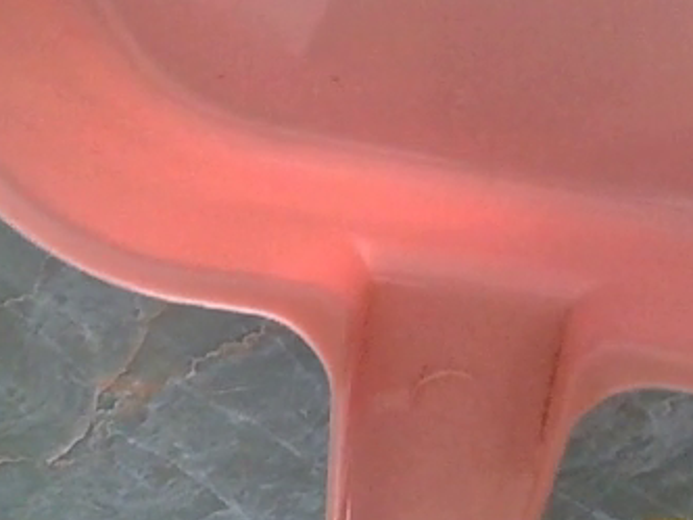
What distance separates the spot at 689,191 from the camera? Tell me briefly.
About 10.6 centimeters.
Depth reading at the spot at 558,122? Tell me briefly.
Estimated at 10.6 centimeters.
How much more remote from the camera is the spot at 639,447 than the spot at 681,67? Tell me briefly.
2.8 centimeters more distance.
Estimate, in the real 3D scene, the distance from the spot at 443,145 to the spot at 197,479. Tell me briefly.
Around 8.1 centimeters.
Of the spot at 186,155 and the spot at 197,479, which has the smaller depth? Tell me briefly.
The spot at 186,155 is the nearer one.
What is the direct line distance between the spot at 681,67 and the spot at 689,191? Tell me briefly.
roughly 1.7 centimeters
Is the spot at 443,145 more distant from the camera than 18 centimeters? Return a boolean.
false
